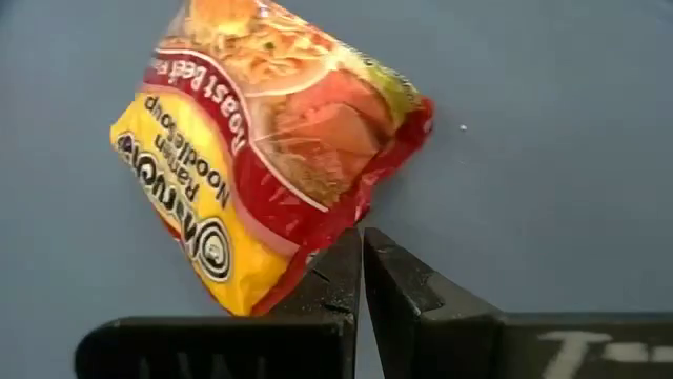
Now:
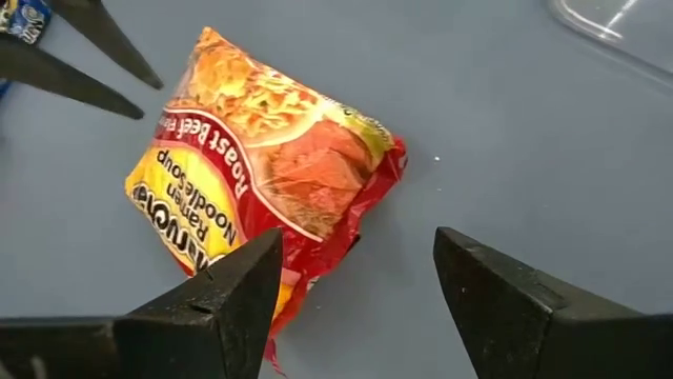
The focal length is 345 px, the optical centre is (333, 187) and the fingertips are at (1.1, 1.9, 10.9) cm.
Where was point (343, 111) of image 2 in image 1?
[363, 60]
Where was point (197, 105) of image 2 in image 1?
[192, 45]
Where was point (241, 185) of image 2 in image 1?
[239, 140]
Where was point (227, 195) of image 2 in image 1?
[222, 151]
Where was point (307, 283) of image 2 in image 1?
[306, 256]
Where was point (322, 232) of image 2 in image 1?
[327, 200]
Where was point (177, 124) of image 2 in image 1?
[169, 67]
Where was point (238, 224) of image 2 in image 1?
[232, 185]
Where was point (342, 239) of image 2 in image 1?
[349, 210]
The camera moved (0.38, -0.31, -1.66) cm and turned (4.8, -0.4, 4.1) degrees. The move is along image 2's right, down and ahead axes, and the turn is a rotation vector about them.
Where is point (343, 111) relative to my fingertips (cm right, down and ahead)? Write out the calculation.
In image 1: (363, 60)
Lens distortion: small
Corrected for the turn = (363, 60) rotated by (-4.8, 0.4, -4.1) degrees = (357, 90)
Disparity in y = 90 − 111 = -21 px
Pixels from centre = 90 − 187 = -97 px
Depth = (focal length × move down − pixels from centre × move ahead) ÷ disparity = (345 × (-0.31) − (-97) × (-1.66)) ÷ (-21) = (-106.95 − 161.02) ÷ (-21) = -267.97 ÷ (-21) = 12.8 cm
Right of the camera = (x − centre x) × depth ÷ focal length = (343 − 333) × 12.8 ÷ 345 = 0.4 cm
Down from the camera = (y − centre y) × depth ÷ focal length = (111 − 187) × 12.8 ÷ 345 = -2.8 cm
From the fingertips = (right, down, depth) − fingertips = (0.4, -2.8, 12.8) − (1.1, 1.9, 10.9) = (-0.7, -4.7, 1.9) cm
Between the fingers? no
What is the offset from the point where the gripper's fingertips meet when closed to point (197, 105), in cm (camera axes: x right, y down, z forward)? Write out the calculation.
In image 1: (192, 45)
Lens distortion: small, but the shift is too small to rely on once the turn is undone
Depth ≈ 15.5 cm
Right of the camera = (x − centre x) × depth ÷ focal length = (197 − 333) × 15.5 ÷ 345 = -6.1 cm
Down from the camera = (y − centre y) × depth ÷ focal length = (105 − 187) × 15.5 ÷ 345 = -3.7 cm
From the fingertips = (right, down, depth) − fingertips = (-6.1, -3.7, 15.5) − (1.1, 1.9, 10.9) = (-7.2, -5.6, 4.6) cm
Between the fingers? no
